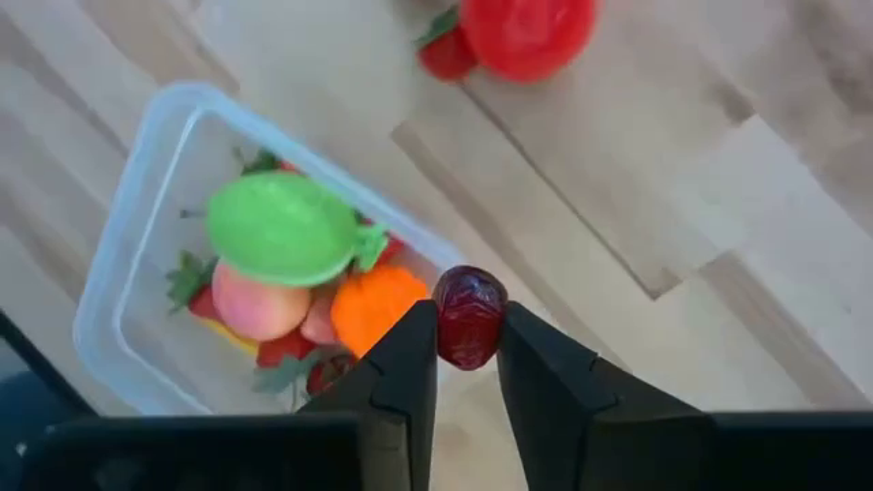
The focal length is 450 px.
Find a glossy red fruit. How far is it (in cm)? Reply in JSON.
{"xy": [471, 299], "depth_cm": 10.0}
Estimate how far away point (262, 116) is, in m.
0.253
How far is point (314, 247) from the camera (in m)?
0.199
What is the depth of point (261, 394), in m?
0.297
